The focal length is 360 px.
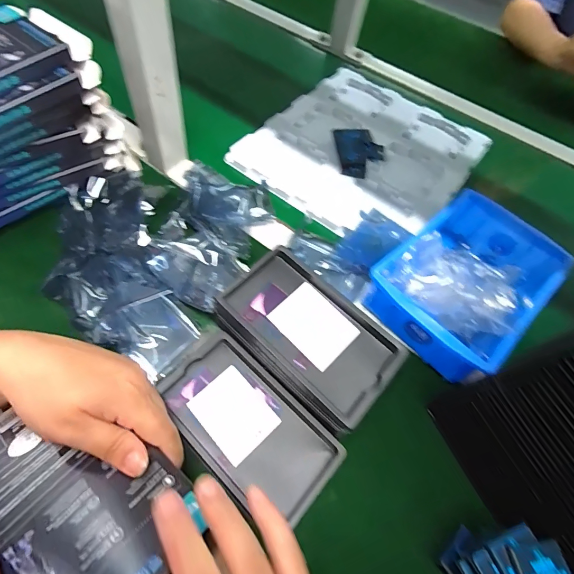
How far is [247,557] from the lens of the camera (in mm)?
169

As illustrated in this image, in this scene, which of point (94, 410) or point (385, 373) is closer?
point (94, 410)

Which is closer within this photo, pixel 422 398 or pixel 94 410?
pixel 94 410

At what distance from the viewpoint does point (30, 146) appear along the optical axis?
1.080ft

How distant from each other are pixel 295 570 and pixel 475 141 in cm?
61.0

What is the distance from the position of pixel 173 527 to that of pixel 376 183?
0.458m

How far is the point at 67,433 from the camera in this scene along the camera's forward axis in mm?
204

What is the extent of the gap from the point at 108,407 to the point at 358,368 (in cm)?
20.5

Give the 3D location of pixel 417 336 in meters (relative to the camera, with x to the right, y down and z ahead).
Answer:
(0.128, 0.049, 0.369)

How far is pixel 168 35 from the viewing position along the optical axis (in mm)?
333

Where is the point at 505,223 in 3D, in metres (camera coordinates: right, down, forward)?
(0.252, -0.075, 0.432)

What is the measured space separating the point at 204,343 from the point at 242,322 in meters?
0.055

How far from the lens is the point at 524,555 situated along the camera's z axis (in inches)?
10.45

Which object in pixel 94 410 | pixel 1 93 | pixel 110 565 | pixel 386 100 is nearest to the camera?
pixel 110 565

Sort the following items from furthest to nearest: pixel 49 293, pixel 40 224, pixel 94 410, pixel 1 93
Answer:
1. pixel 40 224
2. pixel 49 293
3. pixel 1 93
4. pixel 94 410

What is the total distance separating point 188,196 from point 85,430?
0.943 ft

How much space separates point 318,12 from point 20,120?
0.954 m

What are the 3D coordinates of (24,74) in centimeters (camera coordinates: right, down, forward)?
(-22.6, -18.2, 28.0)

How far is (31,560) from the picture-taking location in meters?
0.189

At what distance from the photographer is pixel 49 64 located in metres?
0.293

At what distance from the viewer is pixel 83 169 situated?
390mm

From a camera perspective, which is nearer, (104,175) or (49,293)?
(49,293)

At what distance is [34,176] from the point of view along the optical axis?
0.363m
